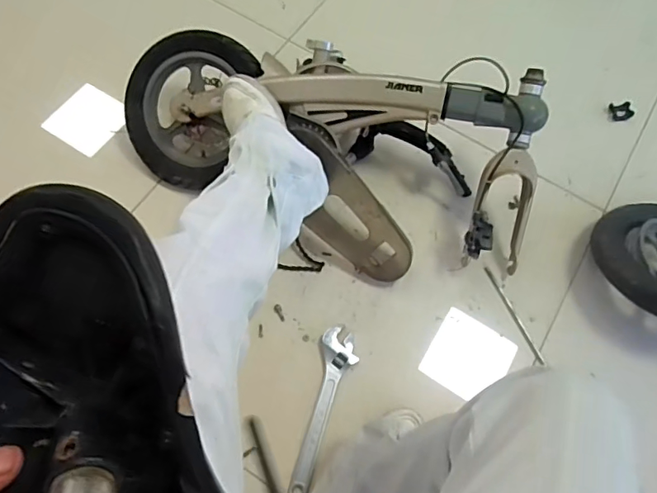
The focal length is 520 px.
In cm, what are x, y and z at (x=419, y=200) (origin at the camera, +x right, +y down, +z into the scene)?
(19.0, -9.6, 107.0)

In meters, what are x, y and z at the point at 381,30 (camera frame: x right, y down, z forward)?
(0.136, -0.552, 1.315)

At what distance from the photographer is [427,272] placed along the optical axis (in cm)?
99.8

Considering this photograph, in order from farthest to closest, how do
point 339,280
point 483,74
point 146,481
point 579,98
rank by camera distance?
point 579,98 > point 339,280 > point 483,74 > point 146,481

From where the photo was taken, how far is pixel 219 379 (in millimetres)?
432

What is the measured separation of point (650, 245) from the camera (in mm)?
972

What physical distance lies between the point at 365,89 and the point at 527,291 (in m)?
0.493

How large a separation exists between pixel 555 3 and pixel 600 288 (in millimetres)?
761

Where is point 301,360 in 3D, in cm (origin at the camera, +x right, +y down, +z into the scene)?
(-4.8, 20.2, 91.8)

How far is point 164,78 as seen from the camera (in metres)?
1.007

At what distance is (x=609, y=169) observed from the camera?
43.45 inches

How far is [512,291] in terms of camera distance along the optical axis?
1.002 m

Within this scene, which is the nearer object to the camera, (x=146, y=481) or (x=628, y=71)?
(x=146, y=481)

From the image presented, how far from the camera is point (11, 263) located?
0.215 metres

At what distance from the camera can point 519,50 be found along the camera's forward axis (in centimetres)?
131.4

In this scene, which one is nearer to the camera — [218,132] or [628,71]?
[218,132]

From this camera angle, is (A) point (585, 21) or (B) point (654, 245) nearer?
(B) point (654, 245)

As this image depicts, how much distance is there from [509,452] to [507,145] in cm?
62.5

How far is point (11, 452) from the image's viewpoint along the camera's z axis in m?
0.211

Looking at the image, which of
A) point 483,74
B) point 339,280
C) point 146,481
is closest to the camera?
point 146,481

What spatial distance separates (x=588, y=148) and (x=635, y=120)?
0.413 ft

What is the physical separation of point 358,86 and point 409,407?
0.574m

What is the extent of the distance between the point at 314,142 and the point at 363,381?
43.5cm
